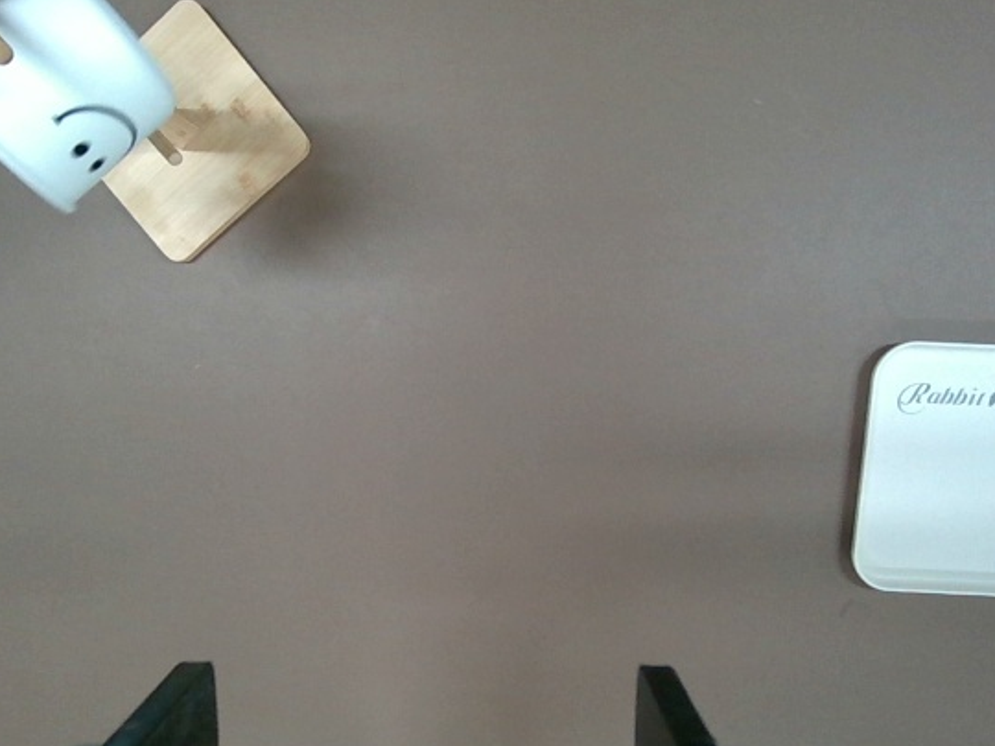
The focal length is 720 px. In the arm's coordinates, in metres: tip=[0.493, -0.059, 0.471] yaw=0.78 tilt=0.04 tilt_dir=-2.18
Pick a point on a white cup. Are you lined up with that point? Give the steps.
White cup: pixel (83, 93)
Going straight down, the gripper lands at: (482, 451)
Error right in the image: about -0.179 m
Error up in the image: about 0.210 m
Image right, in the arm's axes = (cos(yaw), sin(yaw)) = (cos(0.78), sin(0.78)) = (0.711, 0.703)
Image up, in the arm's axes = (-sin(yaw), cos(yaw)) = (-0.703, 0.711)
Move = error right * image right + error up * image up = -0.179 * (0.711, 0.703) + 0.210 * (-0.703, 0.711) = (-0.275, 0.023) m
Goal = tip + move = (0.493, -0.059) + (-0.275, 0.023) = (0.218, -0.036) m
Length of the move = sqrt((-0.275)^2 + 0.023^2) = 0.276 m
Lined up (within 0.02 m)? 0.276 >= 0.02, so no
